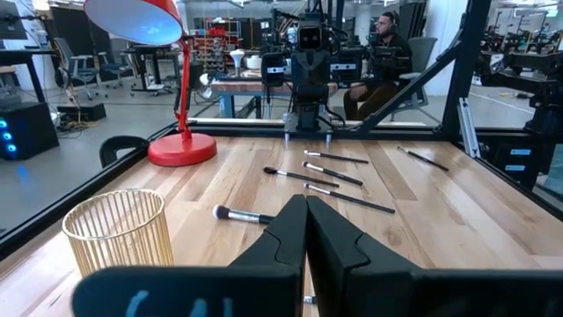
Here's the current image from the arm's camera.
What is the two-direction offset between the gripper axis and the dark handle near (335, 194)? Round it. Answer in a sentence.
Aligning the claw with the dark handle near (335, 194) in gripper coordinates takes 8 centimetres to the right and 16 centimetres down.
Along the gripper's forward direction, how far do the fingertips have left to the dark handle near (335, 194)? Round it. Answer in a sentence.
The axial distance from the jaws to the dark handle near (335, 194) is 33 centimetres.
